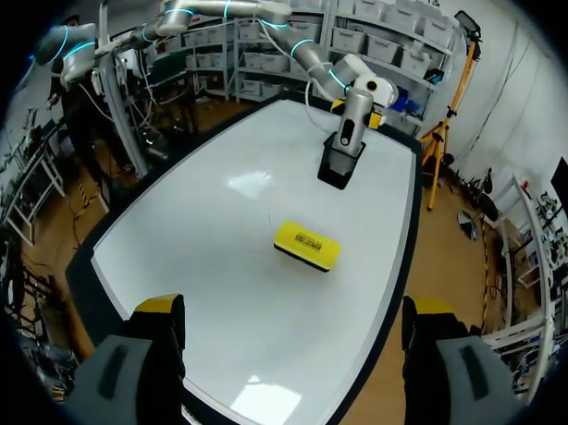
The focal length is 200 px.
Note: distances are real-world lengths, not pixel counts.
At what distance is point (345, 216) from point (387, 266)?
0.134m

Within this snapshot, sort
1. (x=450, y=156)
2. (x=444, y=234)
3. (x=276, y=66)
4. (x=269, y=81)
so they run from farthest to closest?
(x=269, y=81) > (x=276, y=66) > (x=450, y=156) > (x=444, y=234)

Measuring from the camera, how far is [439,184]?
64.43 inches

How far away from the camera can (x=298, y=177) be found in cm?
44.9

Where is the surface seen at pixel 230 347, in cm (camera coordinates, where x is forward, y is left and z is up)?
(23.4, 8.3, -20.3)

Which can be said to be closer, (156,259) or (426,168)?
(156,259)

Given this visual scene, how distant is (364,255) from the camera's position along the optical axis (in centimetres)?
33.7

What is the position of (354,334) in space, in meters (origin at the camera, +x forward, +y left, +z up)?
(0.251, -0.110, -0.195)

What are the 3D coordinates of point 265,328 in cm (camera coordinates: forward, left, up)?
(25.7, 3.1, -17.5)

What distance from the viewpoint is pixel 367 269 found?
320 mm

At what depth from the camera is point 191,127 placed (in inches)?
73.46

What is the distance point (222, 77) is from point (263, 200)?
2864 mm

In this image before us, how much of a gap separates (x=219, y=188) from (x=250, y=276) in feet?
0.697

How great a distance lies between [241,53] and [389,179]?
263.9 cm

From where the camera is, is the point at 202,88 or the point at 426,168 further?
the point at 202,88

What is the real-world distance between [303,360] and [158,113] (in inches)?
118.73

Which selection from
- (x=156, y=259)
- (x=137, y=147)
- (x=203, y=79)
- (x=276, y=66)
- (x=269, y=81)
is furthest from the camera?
(x=203, y=79)

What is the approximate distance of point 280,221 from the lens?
37.5 centimetres

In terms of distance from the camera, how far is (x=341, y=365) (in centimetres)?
22.0

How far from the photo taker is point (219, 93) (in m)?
2.495

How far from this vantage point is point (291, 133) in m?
0.566

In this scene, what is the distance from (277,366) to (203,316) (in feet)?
0.457

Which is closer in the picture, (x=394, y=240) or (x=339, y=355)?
(x=339, y=355)
